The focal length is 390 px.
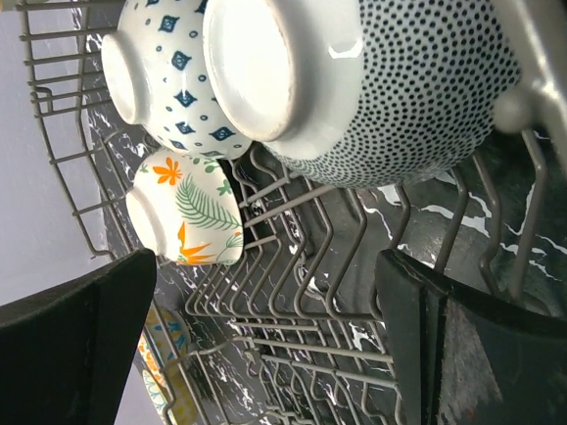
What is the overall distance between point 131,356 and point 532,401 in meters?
0.110

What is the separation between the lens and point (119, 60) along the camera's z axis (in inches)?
8.50

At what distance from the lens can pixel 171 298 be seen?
1.791 feet

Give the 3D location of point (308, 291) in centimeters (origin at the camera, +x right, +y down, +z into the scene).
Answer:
(1.8, 5.6, 27.4)

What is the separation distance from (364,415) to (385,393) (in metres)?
0.039

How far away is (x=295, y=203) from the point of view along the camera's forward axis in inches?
9.79

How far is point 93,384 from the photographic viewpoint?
3.87 inches

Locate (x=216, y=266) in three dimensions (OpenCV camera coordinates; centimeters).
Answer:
(-6.6, 5.4, 38.4)

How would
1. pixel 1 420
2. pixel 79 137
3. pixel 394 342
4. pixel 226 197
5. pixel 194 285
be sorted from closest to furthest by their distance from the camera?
pixel 1 420 < pixel 394 342 < pixel 226 197 < pixel 194 285 < pixel 79 137

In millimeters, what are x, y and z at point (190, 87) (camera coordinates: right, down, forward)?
(-50, -67, 206)

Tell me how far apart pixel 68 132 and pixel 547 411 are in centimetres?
63.9

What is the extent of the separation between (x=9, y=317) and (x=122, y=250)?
0.640 m

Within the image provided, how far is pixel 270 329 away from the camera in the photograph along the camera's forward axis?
1.118 feet

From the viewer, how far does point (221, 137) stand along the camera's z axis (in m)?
0.230

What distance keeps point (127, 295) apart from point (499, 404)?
103mm

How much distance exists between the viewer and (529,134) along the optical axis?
0.134m

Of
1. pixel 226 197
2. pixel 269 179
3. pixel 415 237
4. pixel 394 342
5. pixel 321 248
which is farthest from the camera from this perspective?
pixel 226 197

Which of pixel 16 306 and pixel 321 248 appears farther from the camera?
pixel 321 248

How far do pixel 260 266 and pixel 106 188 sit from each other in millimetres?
412

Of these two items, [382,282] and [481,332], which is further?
[382,282]

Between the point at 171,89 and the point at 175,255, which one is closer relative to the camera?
the point at 171,89

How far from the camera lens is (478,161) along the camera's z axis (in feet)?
0.491

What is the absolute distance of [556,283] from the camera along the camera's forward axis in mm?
143
